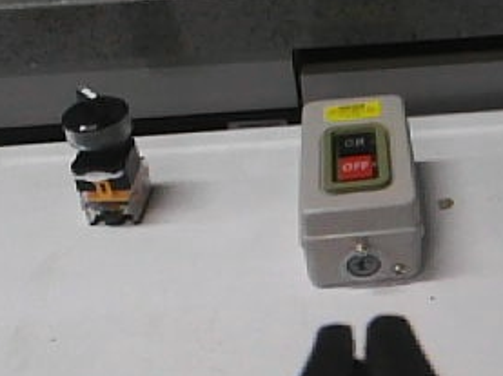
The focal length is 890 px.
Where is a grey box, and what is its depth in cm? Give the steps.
Position in the image: (360, 215)
Opposite edges: (300, 192), (416, 188)
Size in the image = √((416 - 300)² + (192 - 188)²) = 116 px
True size ≈ 5.5 cm
Distance = focal length × true size / size in the image = 890 × 5.5 / 116 = 42.2 cm
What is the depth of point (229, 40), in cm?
52.7
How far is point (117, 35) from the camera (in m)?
0.52
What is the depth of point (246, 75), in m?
0.56
